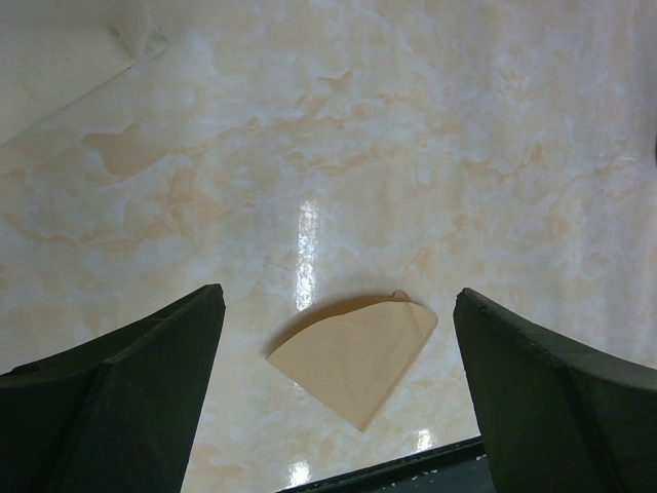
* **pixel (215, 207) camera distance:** 26 centimeters
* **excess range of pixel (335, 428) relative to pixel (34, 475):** 25 centimeters
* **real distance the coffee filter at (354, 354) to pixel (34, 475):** 25 centimeters
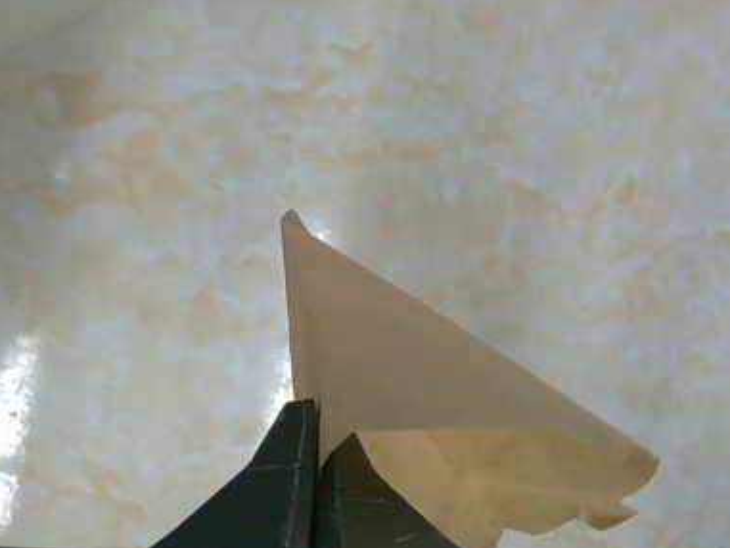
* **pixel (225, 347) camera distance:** 42 centimeters
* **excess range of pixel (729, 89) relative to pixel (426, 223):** 8 centimeters
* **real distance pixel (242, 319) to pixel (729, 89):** 38 centimeters
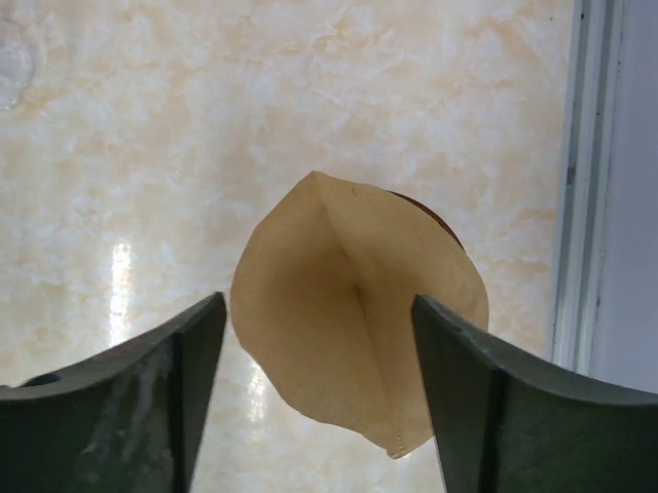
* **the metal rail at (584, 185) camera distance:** 40 centimeters
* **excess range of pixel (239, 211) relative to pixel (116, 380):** 33 centimeters
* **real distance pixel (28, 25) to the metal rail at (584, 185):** 59 centimeters
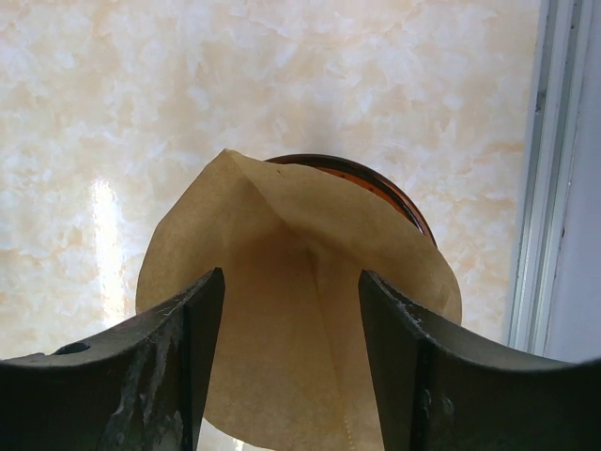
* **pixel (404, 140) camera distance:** 33 centimeters
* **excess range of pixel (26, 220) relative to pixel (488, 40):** 5 centimeters
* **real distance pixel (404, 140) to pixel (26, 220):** 38 centimeters
